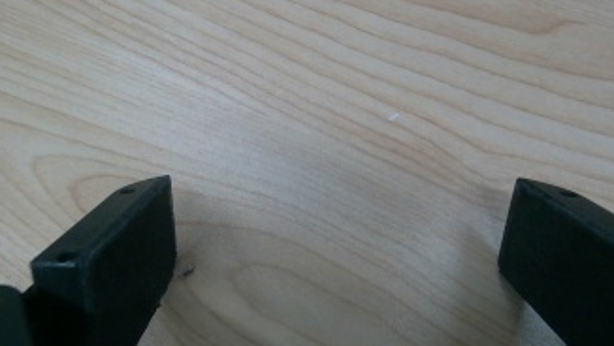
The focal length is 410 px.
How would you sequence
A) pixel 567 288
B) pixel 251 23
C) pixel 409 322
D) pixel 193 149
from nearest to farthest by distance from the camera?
pixel 567 288 → pixel 409 322 → pixel 193 149 → pixel 251 23

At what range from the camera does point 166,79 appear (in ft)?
0.424

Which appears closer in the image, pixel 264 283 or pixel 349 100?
pixel 264 283

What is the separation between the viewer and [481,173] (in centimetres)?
11.4

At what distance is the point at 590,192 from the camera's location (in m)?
0.112

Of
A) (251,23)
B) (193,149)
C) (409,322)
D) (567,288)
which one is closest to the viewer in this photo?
(567,288)

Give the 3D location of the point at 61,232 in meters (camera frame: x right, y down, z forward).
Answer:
(-0.064, 0.015, 0.104)

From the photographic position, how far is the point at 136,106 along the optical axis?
124mm

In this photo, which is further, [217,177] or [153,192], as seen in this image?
[217,177]

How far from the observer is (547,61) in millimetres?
135

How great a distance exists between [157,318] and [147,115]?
0.197 ft

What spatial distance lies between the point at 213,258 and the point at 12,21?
4.58 inches

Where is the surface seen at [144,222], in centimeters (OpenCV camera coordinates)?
(-3.1, 0.9, 7.6)

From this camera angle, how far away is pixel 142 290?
0.074 meters

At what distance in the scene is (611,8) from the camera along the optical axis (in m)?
0.147

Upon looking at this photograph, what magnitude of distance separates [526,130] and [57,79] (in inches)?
5.72

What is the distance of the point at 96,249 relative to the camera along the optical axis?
61 millimetres

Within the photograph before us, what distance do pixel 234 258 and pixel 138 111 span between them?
5.6cm

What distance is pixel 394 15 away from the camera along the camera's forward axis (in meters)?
0.144

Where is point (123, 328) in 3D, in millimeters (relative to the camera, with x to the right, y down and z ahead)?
(-31, 27, 68)

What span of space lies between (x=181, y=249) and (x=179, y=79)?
0.056 m

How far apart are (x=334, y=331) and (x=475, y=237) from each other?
4.4 centimetres

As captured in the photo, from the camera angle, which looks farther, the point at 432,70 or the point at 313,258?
the point at 432,70
